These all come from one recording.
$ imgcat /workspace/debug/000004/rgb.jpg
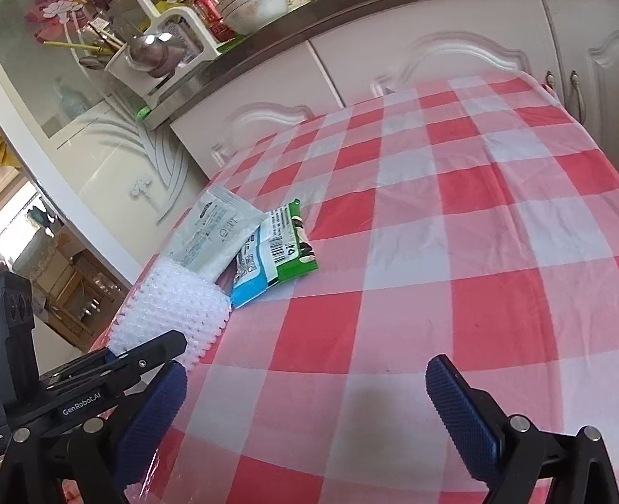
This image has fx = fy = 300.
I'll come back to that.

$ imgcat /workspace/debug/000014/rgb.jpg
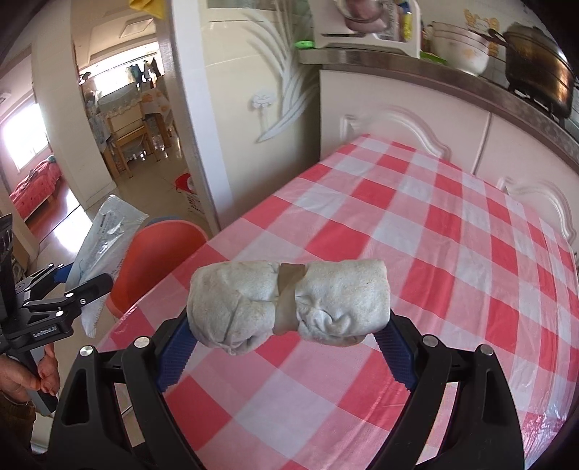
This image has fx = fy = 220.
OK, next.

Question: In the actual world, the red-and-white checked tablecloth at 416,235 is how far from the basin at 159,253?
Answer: ~47.4 centimeters

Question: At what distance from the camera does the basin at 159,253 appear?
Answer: ~42.5 centimeters

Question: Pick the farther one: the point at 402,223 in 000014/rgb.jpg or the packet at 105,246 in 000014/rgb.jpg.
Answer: the point at 402,223 in 000014/rgb.jpg

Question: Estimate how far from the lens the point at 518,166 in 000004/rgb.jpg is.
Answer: ~19.1 centimeters

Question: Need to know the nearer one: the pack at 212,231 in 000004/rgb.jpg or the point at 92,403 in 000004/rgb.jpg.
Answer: the point at 92,403 in 000004/rgb.jpg

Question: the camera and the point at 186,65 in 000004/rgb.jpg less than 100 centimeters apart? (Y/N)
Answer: Y

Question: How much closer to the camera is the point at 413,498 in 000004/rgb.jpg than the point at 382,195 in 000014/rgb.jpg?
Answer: 20.6 centimeters

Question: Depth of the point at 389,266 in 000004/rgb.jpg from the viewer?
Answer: ~19.1 centimeters

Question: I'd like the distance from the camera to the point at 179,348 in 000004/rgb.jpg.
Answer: ~19.2 centimeters

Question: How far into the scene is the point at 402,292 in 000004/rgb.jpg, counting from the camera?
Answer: ~17.2 centimeters

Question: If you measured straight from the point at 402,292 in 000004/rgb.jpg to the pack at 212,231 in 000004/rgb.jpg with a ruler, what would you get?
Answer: ~17.8 centimeters

